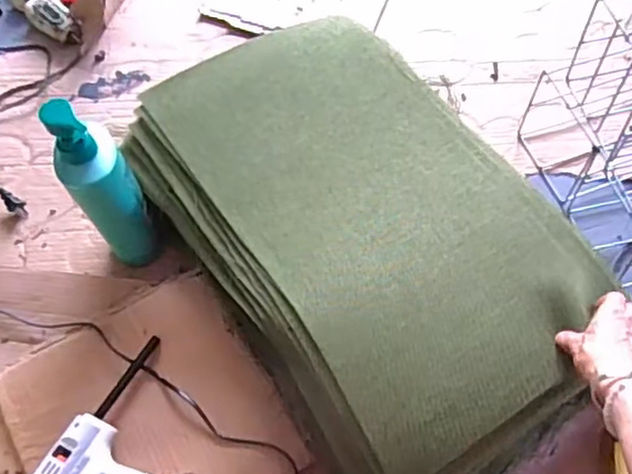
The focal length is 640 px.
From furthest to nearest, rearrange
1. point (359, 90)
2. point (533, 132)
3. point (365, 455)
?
point (533, 132), point (359, 90), point (365, 455)

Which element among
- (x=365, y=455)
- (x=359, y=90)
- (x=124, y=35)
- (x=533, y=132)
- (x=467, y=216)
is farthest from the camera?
(x=124, y=35)

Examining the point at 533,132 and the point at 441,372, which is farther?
the point at 533,132

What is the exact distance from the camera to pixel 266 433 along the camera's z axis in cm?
71.6

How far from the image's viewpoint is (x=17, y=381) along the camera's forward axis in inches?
30.12

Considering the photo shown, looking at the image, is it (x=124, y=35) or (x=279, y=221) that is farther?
(x=124, y=35)

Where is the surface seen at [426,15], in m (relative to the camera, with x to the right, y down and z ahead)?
(0.187, -0.369, 1.063)

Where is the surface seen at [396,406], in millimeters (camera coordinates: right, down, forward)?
(79, 166, 612)

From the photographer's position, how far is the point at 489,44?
39.96 inches

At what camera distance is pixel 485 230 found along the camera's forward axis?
2.294 feet

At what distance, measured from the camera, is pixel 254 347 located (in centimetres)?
75.3

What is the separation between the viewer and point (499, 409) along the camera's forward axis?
613 mm

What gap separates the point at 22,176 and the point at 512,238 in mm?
684

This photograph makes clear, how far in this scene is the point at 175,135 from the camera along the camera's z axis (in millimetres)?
791

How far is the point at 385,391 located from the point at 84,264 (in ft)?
1.510

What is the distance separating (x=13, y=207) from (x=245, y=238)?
383 millimetres

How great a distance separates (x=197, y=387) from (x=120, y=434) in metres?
0.098

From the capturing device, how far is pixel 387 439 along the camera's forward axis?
1.966 feet

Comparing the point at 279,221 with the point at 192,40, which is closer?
the point at 279,221

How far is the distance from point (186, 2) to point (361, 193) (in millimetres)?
568

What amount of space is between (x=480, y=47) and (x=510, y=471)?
657 millimetres

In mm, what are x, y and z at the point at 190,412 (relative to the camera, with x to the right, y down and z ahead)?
(-143, 203, 747)

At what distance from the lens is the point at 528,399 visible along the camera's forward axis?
0.617m
